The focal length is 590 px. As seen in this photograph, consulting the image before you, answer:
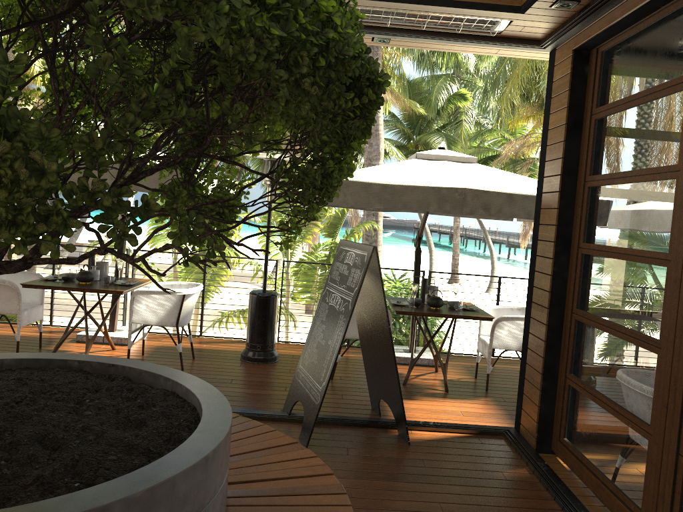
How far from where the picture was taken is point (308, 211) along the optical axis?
1665 millimetres

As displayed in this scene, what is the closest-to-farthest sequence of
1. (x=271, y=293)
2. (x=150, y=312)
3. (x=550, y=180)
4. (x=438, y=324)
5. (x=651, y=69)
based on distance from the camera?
(x=651, y=69), (x=550, y=180), (x=150, y=312), (x=271, y=293), (x=438, y=324)

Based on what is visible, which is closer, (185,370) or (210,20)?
(210,20)

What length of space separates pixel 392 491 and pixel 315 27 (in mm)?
2963

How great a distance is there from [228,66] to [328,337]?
10.8ft

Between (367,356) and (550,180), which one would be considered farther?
(367,356)

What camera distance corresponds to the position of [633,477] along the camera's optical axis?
125 inches

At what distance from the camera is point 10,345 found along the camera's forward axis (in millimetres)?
6038

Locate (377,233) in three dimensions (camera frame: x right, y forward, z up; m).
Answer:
(0.79, 13.04, 0.24)

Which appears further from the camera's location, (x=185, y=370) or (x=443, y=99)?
(x=443, y=99)

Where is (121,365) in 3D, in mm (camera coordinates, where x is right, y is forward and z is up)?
(-984, 2640, -540)

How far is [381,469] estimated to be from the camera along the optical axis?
3.75m

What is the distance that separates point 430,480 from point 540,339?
1335mm

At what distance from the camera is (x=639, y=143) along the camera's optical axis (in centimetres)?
338

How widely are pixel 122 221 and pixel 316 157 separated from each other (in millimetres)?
540

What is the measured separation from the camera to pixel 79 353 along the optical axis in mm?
5934

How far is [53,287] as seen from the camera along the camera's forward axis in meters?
5.31

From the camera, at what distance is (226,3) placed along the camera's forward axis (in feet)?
3.23

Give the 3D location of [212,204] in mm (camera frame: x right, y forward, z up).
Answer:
(-363, 1662, 114)

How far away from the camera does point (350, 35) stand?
1341mm

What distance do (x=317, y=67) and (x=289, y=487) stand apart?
5.42ft

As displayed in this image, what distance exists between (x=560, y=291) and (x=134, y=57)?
123 inches

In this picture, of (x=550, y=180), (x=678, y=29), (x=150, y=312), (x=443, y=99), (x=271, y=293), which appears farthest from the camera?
(x=443, y=99)
